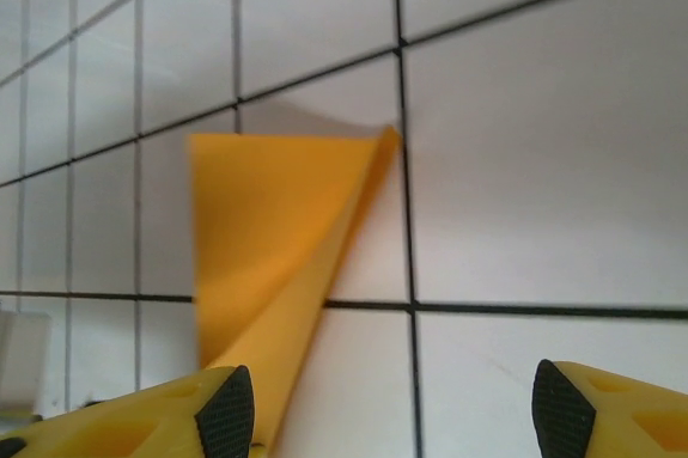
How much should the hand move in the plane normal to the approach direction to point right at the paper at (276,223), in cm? left by 5.0 / down by 2.6
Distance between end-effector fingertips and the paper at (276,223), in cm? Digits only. 13.3
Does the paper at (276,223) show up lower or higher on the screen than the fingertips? higher
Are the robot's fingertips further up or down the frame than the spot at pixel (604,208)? down
